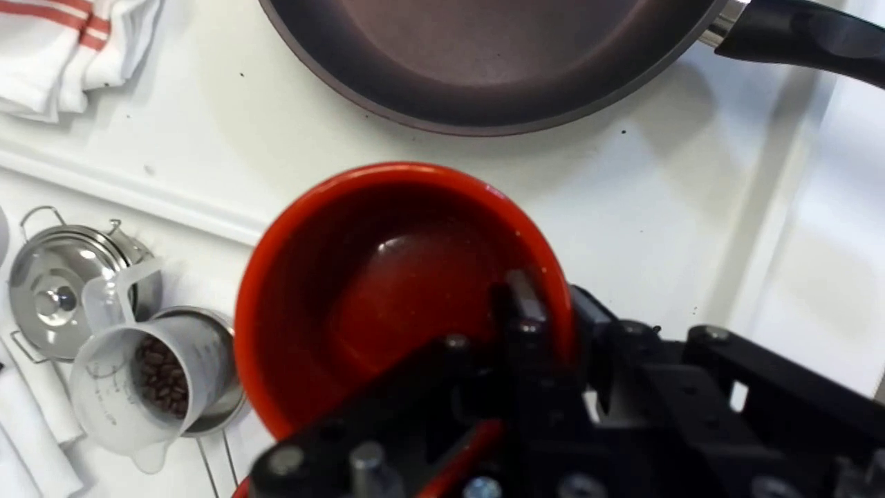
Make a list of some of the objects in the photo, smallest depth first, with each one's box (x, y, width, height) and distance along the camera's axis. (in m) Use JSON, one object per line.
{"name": "clear plastic measuring cup", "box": [70, 259, 164, 215], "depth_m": 0.341}
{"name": "black frying pan", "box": [261, 0, 624, 136], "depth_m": 0.355}
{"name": "small metal pot", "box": [9, 206, 153, 156], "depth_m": 0.364}
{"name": "white red striped towel", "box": [0, 0, 160, 122], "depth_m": 0.379}

